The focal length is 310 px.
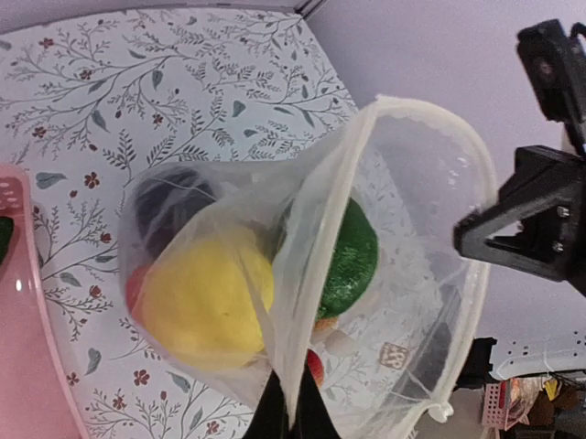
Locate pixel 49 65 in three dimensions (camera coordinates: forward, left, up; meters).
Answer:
(0.254, 0.274, 0.171)

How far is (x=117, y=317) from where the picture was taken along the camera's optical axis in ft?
0.83

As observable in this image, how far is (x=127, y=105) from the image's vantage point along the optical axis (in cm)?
30.9

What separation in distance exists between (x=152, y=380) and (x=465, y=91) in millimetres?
632

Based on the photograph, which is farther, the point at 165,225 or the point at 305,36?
the point at 305,36

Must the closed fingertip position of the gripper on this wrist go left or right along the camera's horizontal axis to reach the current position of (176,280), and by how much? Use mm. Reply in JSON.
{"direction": "left", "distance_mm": 65}

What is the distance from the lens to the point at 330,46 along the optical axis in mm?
610

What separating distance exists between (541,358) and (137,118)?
633 mm

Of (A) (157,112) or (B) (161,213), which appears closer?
(B) (161,213)

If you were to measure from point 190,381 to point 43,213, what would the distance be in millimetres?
221

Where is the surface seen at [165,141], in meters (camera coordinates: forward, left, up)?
(0.329, 0.142, 0.084)

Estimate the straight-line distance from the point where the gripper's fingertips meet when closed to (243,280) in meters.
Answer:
0.08

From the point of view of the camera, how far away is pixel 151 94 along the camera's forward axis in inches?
12.97

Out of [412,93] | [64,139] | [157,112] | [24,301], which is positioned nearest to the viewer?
[24,301]

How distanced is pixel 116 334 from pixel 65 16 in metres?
0.40

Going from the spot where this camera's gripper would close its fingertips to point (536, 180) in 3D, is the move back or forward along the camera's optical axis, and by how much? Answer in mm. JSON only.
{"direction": "forward", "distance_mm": 36}

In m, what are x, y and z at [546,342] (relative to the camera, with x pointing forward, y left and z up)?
(0.338, -0.392, -0.195)

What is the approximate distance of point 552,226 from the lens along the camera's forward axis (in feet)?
0.42

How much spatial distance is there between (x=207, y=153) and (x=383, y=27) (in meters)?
0.44

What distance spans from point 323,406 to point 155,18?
479mm

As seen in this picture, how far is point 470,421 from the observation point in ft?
1.98

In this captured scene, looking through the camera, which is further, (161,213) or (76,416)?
(161,213)

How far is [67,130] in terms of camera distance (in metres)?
0.26

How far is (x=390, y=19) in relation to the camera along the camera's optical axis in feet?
1.65

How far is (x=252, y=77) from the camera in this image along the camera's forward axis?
17.16 inches

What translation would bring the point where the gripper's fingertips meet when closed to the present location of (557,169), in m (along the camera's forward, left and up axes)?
(0.031, -0.143, 0.076)

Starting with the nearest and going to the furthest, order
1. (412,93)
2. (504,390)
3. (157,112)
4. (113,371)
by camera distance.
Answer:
(113,371), (157,112), (412,93), (504,390)
